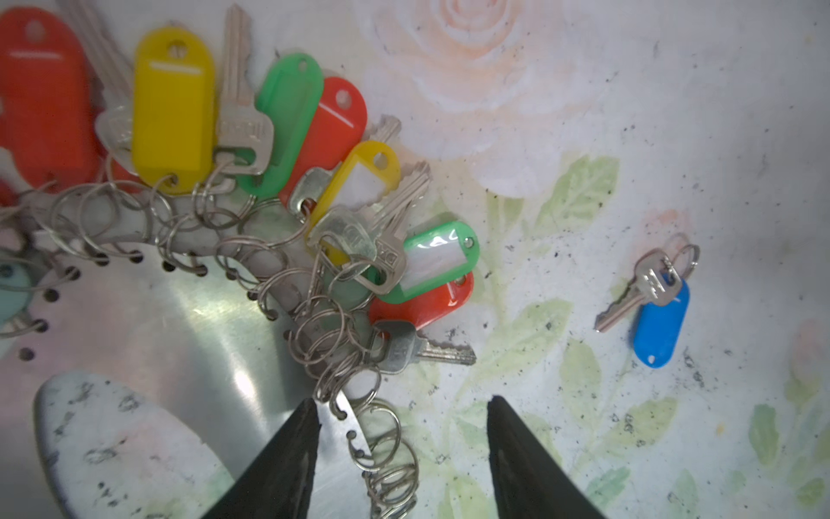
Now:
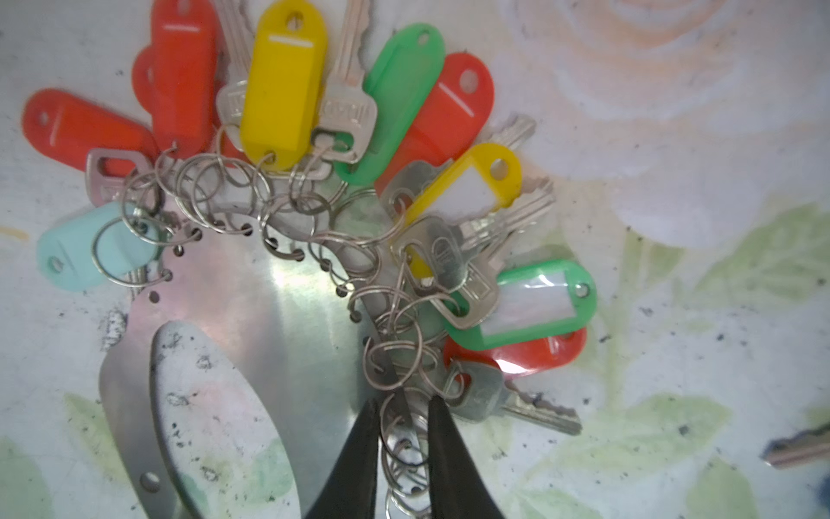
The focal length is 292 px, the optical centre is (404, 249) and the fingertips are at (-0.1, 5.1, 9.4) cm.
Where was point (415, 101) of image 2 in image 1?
[305, 119]
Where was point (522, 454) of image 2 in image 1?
[450, 382]
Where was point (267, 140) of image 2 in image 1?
[165, 163]
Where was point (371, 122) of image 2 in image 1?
[269, 136]
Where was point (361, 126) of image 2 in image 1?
[260, 141]
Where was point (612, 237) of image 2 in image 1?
[478, 198]
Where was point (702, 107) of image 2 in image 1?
[514, 99]
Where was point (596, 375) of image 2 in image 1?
[487, 304]
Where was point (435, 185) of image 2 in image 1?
[332, 184]
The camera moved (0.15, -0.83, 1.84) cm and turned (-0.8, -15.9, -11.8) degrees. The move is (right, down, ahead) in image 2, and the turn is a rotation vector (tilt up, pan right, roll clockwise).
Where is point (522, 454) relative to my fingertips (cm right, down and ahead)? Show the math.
Match in image 1: (450, 382)
Lens distortion: small
With the camera's turn undone = (450, 382) rotated by (0.8, 15.9, 11.8) degrees = (507, 402)
Disparity in y = 402 − 454 = -52 px
Pixels from centre = 402 − 249 = 153 px
Depth = (focal length × move down − pixels from centre × move ahead) ÷ disparity = (292 × (-0.83) − 153 × 1.84) ÷ (-52) = (-242.36 − 281.52) ÷ (-52) = -523.88 ÷ (-52) = 10.1 cm
Right of the camera ≈ 4.1 cm
Down from the camera ≈ 6.6 cm
From the fingertips = (right, down, depth) − fingertips = (4.1, 6.6, 10.1) − (-0.1, 5.1, 9.4) = (4.2, 1.5, 0.7) cm
Between the fingers? maybe
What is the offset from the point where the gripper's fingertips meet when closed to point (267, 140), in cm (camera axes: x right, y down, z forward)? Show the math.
Match in image 1: (165, 163)
Lens distortion: small
With the camera's turn undone = (165, 163) rotated by (0.8, 15.9, 11.8) degrees = (295, 139)
Disparity in x = 295 − 267 = 28 px
Pixels from centre = 295 − 404 = -109 px
Depth = (focal length × move right − pixels from centre × move ahead) ÷ disparity = (292 × 0.15 − (-109) × 1.84) ÷ 28 = (43.8 − (-200.56)) ÷ 28 = 244.36 ÷ 28 = 8.7 cm
Right of the camera ≈ -4.1 cm
Down from the camera ≈ -3.1 cm
From the fingertips = (right, down, depth) − fingertips = (-4.1, -3.1, 8.7) − (-0.1, 5.1, 9.4) = (-4.0, -8.2, -0.7) cm
Between the fingers? no
